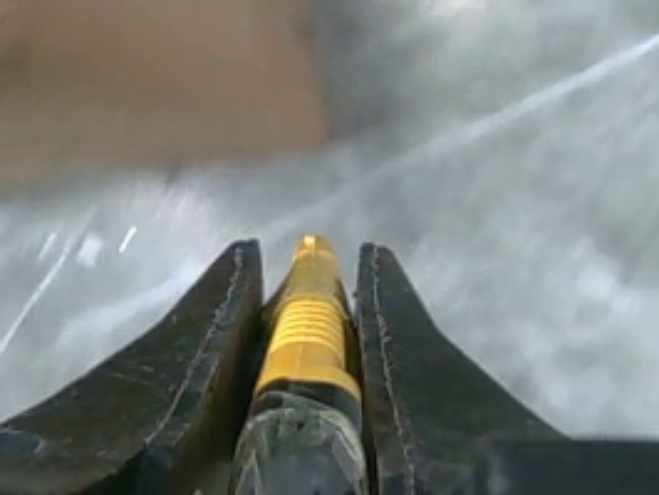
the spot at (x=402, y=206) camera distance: 32.8 centimeters
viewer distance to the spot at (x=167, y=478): 6.9 centimeters
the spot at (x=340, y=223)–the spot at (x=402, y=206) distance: 2.2 centimeters
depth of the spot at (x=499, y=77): 31.8 centimeters
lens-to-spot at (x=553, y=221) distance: 31.7 centimeters
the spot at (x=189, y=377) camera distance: 9.3 centimeters
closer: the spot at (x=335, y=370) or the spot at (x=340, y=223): the spot at (x=335, y=370)
